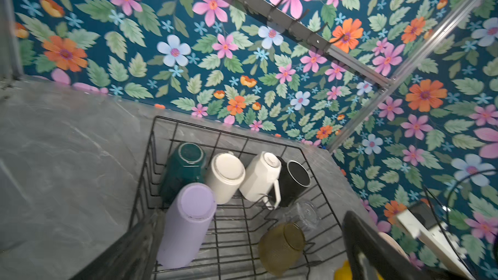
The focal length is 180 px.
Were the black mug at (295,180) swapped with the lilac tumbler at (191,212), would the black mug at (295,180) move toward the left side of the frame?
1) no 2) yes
2
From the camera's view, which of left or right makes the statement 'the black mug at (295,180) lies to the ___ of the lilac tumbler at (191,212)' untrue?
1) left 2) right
1
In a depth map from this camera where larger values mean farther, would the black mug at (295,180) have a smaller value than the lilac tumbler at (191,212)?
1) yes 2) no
2
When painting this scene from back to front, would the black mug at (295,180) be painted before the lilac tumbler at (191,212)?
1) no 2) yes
2
